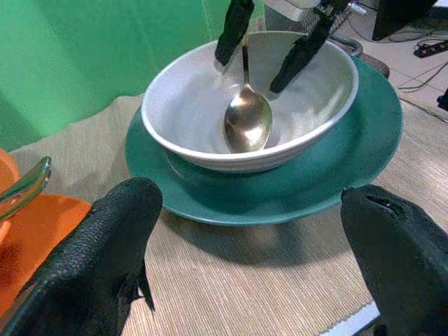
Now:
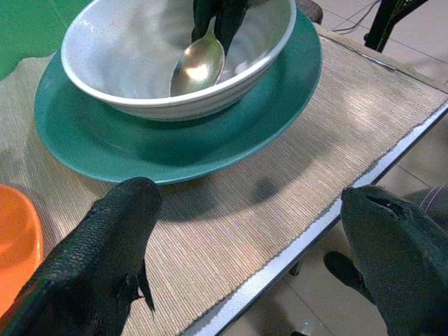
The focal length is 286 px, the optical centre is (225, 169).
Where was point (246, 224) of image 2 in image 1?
[311, 279]
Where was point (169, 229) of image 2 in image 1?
[231, 271]
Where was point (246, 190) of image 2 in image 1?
[314, 244]
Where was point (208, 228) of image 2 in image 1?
[272, 276]
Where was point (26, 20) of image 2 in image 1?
[128, 66]
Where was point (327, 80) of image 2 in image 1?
[404, 141]
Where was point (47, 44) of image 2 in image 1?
[139, 86]
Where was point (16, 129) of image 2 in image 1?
[104, 155]
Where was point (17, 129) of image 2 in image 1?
[104, 156]
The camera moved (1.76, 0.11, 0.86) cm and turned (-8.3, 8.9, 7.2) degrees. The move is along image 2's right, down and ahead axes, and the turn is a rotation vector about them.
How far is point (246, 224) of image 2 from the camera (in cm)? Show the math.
Same point in image 1: (311, 279)
Lens distortion: small
Without the rotation = (311, 279) rotated by (8.3, -8.9, -7.2) degrees = (271, 223)
Disparity in x = 271 - 246 = 25 px
Pixels from centre = 271 - 225 = 46 px
Depth = (focal length × move right - pixels from centre × move ahead) / disparity = (286 × 1.76 - 46 × 0.86) / 25 = (503.36 - 39.56) / 25 = 463.8 / 25 = 18.6 cm
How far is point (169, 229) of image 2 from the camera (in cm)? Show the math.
Same point in image 1: (231, 271)
Lens distortion: small
Without the rotation = (231, 271) rotated by (8.3, -8.9, -7.2) degrees = (197, 228)
Disparity in x = 197 - 169 = 28 px
Pixels from centre = 197 - 225 = -28 px
Depth = (focal length × move right - pixels from centre × move ahead) / disparity = (286 × 1.76 - (-28) × 0.86) / 28 = (503.36 - (-24.08)) / 28 = 527.44 / 28 = 18.8 cm
